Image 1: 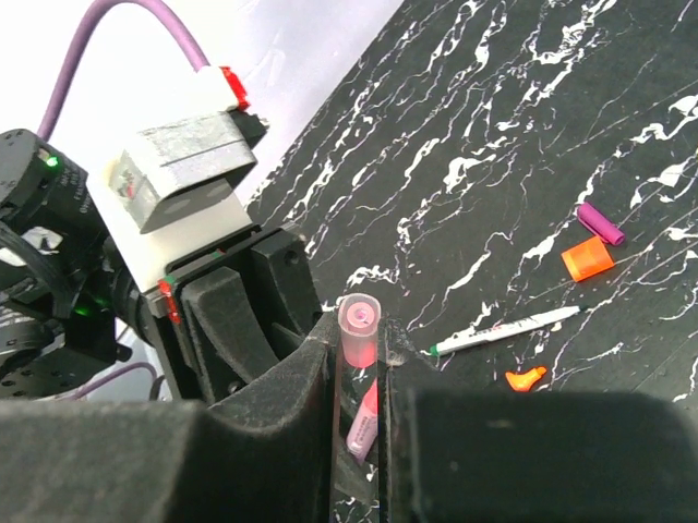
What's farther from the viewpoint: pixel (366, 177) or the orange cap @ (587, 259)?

pixel (366, 177)

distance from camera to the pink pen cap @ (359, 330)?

5.3in

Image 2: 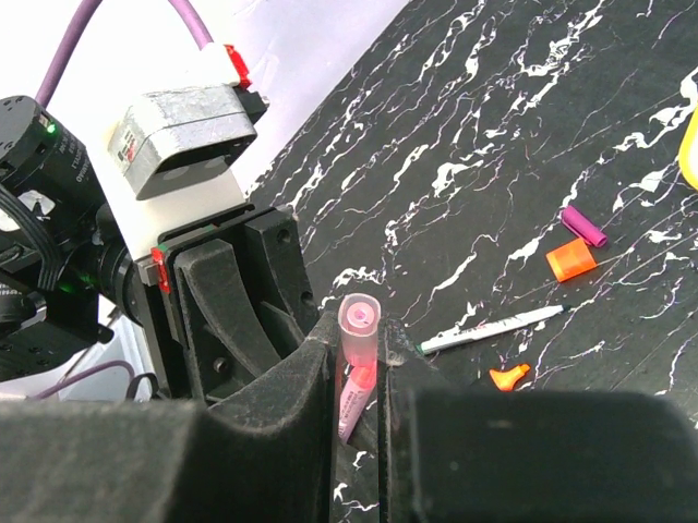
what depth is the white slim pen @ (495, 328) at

14.8in

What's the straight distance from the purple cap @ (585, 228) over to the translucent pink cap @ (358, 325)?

11.5in

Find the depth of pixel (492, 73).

19.4in

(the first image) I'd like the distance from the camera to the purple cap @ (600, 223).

13.8in

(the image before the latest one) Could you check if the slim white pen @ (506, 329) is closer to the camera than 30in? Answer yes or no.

yes

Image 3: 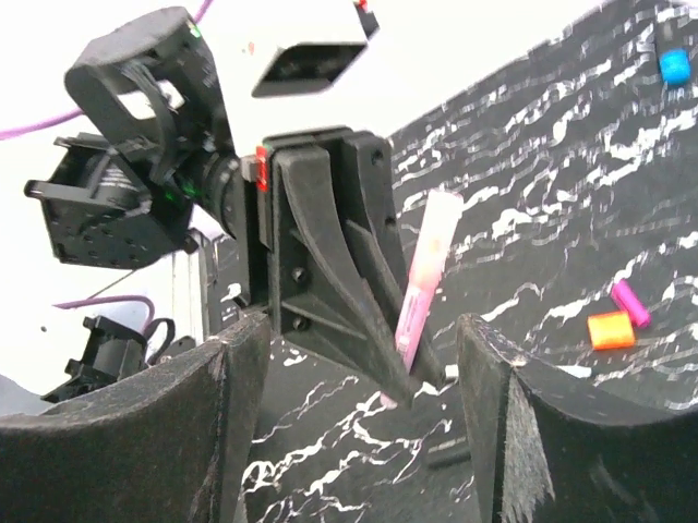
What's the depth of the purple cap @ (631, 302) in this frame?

14.5in

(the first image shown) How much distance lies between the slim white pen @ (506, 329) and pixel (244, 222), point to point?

9.5in

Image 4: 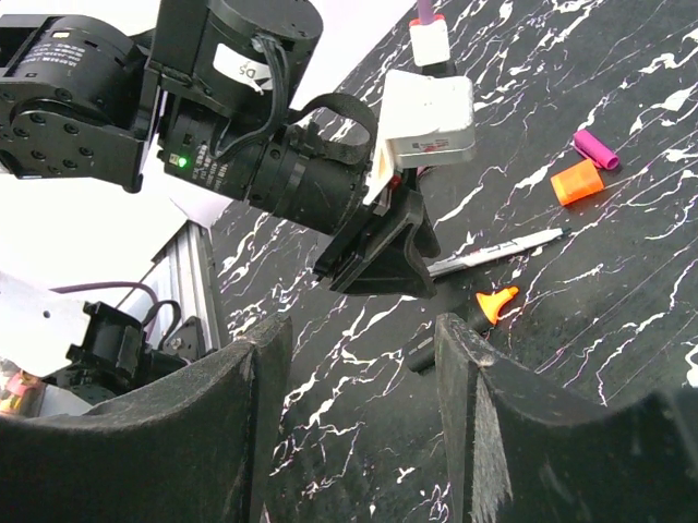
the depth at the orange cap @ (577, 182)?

12.8in

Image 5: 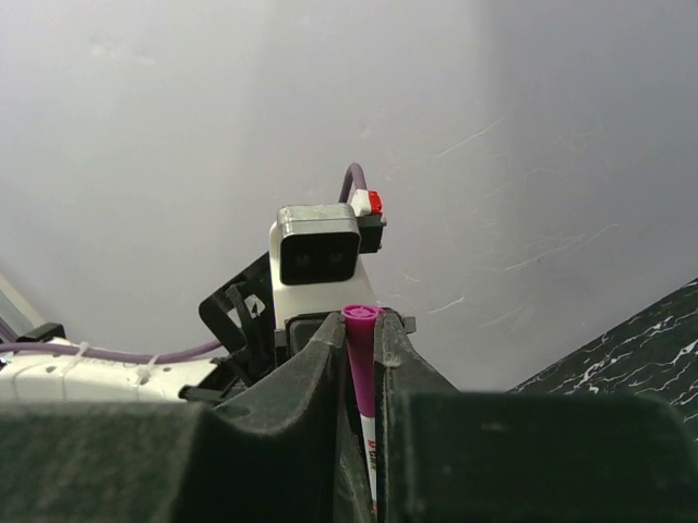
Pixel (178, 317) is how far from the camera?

29.4in

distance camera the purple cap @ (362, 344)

5.2in

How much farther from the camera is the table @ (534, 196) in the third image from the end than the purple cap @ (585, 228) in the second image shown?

5.2in

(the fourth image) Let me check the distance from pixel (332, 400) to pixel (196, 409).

13.4in

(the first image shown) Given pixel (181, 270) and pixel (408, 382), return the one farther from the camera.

pixel (181, 270)

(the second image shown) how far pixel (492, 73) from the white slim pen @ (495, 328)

11.1in

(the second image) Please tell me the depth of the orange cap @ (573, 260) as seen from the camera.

13.9in

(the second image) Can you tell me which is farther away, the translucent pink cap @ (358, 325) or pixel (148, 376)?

pixel (148, 376)

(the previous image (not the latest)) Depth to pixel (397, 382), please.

14.4in

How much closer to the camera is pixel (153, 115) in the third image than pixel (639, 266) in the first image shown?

3.6in

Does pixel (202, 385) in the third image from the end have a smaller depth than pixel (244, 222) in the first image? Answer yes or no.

yes

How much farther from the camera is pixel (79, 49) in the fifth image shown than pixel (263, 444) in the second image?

24.4in

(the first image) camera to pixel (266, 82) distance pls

25.0in

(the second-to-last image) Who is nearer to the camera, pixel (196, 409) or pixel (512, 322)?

pixel (196, 409)

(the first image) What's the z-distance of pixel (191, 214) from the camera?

8.1in

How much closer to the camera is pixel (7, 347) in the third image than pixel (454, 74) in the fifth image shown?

8.2in

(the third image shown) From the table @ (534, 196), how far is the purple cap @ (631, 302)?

6.5in

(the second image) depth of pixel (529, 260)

15.3in

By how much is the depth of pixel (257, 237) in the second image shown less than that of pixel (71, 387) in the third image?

8.6in

